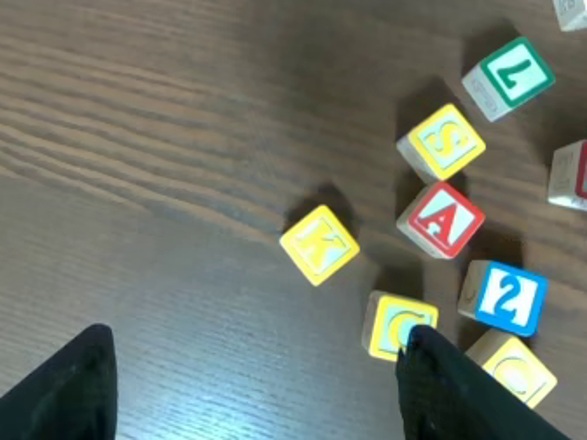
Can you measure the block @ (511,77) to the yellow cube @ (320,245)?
132 mm

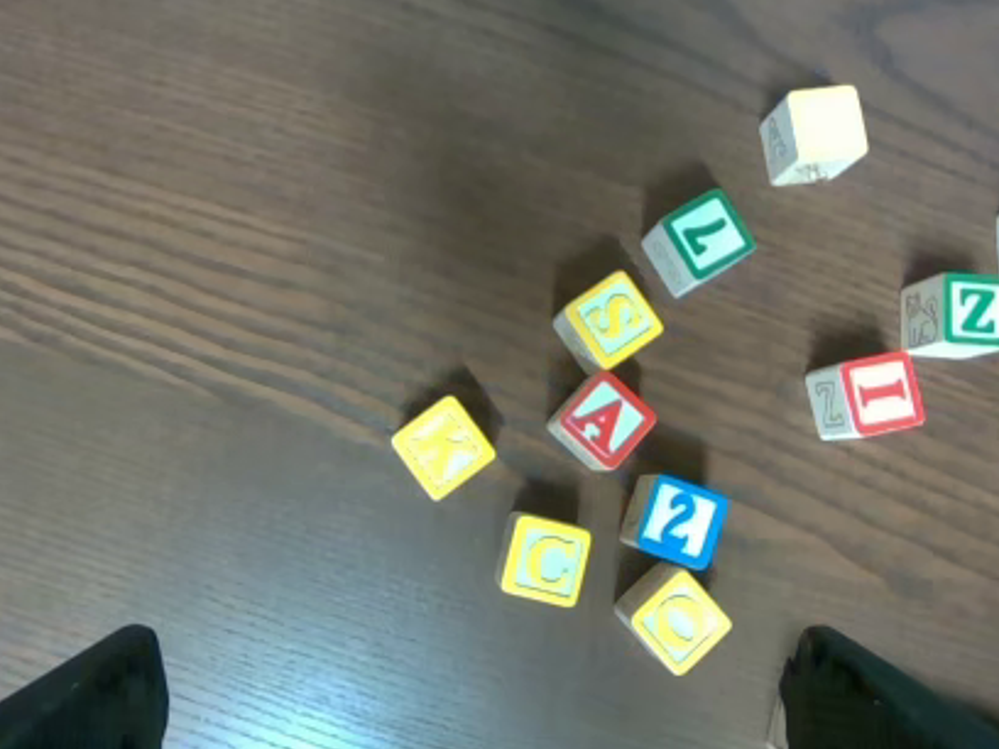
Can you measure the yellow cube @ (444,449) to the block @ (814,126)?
202 mm

